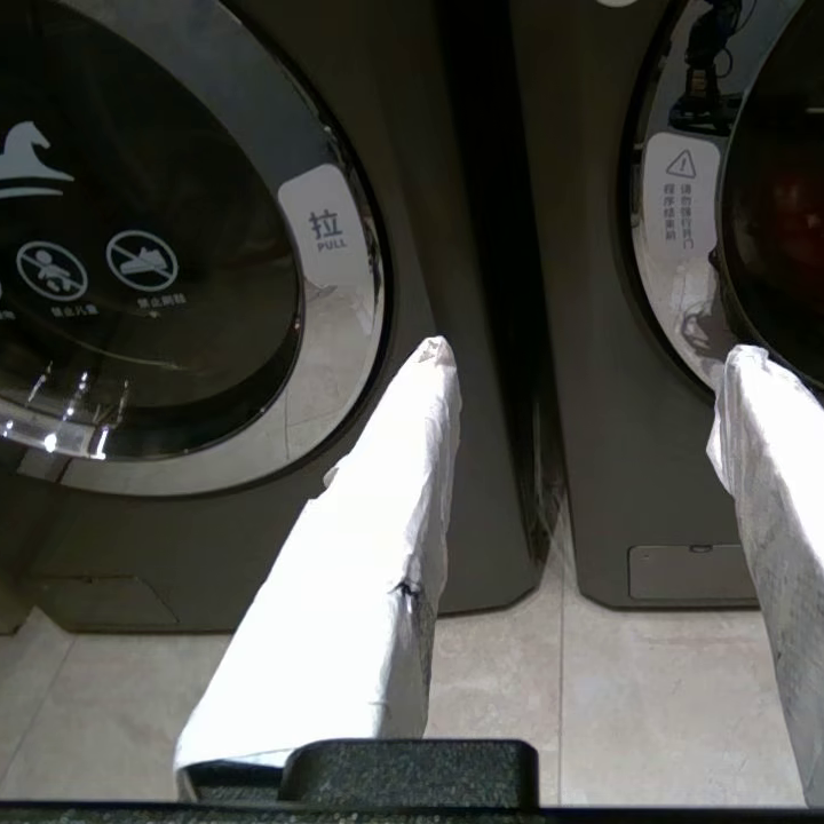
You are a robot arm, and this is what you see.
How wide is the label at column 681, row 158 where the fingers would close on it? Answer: Approx. 2.1 inches.
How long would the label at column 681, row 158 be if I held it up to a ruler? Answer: Approx. 3.8 inches.
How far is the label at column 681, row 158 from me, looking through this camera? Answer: Approx. 21.4 inches.
